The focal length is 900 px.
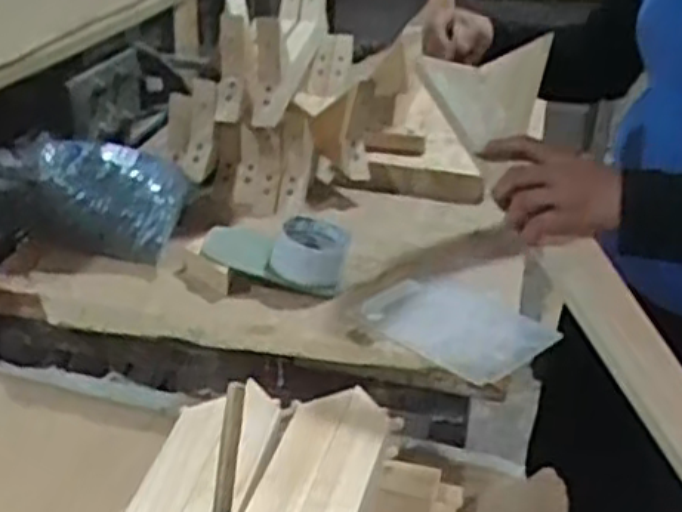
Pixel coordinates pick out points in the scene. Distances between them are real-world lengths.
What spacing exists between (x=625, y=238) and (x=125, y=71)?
0.90 meters

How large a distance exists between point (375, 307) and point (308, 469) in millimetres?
265

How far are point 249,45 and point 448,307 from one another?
51.3cm

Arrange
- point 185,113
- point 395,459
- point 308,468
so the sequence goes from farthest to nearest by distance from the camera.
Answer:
point 185,113 → point 395,459 → point 308,468

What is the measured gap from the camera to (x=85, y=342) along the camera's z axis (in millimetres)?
1042

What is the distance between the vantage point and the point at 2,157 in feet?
3.79

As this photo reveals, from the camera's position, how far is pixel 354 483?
0.77m

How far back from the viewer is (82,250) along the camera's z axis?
44.43 inches

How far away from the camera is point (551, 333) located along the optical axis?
987 mm

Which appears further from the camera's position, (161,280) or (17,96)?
(17,96)

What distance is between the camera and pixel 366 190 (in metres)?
1.32

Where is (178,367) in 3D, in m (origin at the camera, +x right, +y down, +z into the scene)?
(-0.186, 0.128, 1.027)

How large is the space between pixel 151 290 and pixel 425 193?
48.3 cm

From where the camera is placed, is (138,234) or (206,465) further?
(138,234)

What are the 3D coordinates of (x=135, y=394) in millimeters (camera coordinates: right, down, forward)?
(-237, 160, 1035)

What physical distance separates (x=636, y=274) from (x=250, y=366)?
412 millimetres

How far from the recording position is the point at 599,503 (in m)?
1.32

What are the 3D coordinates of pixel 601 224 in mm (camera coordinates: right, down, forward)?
(244, -30, 858)

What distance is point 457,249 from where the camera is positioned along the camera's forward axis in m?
1.10

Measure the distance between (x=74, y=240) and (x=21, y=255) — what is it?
81 mm

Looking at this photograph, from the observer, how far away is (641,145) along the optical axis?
3.197 ft

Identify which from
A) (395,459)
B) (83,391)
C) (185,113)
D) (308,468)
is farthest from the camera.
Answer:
(185,113)
